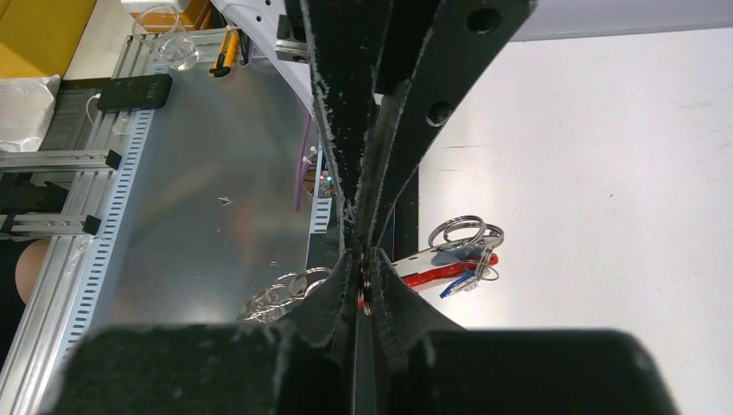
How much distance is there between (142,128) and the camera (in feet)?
2.28

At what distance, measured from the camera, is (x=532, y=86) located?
0.61 meters

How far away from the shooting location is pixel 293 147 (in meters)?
0.63

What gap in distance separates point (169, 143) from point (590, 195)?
0.70 m

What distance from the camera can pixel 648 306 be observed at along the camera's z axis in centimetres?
46.8

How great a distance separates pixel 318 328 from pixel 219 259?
1.799 feet

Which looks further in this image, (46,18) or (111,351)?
(46,18)

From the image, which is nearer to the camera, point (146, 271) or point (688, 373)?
point (688, 373)

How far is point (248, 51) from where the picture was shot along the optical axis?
72.3 cm

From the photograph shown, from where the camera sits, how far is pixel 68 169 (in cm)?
68.4

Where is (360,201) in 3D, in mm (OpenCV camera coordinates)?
(-3, -3, 143)

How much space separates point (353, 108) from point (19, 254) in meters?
0.89

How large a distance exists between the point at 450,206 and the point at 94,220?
592mm

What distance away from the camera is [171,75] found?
28.83 inches

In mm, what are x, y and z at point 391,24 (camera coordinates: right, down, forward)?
(6, -50, 99)

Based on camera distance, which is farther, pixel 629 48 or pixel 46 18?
pixel 46 18

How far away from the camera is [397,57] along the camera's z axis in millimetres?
107

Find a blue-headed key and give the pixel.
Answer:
(454, 286)
